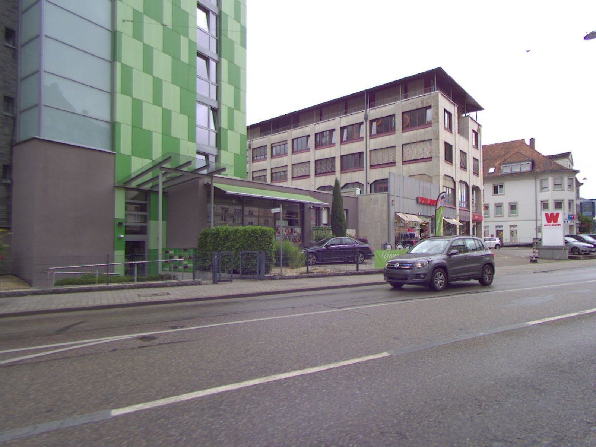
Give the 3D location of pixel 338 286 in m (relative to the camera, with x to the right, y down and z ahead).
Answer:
(1.29, 1.91, 11.54)

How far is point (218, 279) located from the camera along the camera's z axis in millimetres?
13179

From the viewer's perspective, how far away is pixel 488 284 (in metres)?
10.8

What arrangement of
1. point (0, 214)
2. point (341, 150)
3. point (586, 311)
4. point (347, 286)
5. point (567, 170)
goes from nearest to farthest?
1. point (586, 311)
2. point (347, 286)
3. point (0, 214)
4. point (341, 150)
5. point (567, 170)

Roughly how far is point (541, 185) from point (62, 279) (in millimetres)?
62204

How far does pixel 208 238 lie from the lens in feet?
53.5

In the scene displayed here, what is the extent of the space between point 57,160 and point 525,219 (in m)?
60.8

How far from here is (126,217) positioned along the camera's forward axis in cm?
1743

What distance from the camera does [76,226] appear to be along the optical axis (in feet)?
50.0

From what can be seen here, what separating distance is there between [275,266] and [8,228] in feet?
35.0

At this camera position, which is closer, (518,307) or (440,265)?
(518,307)

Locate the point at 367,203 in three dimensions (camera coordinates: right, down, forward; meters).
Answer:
(5.14, -1.39, 26.73)

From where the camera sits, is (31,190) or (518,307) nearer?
(518,307)

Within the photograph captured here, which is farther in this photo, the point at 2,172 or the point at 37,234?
the point at 2,172

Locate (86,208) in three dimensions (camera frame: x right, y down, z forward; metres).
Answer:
(-8.62, -0.58, 15.54)

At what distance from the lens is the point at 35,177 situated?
46.5 ft

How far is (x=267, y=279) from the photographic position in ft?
42.9

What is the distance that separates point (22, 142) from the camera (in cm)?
1459

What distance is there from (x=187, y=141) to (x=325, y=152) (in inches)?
931

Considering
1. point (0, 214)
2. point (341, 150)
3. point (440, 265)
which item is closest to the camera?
point (440, 265)

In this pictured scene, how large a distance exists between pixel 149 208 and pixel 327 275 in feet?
30.6

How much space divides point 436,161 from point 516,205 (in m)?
32.8

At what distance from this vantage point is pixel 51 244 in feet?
47.6
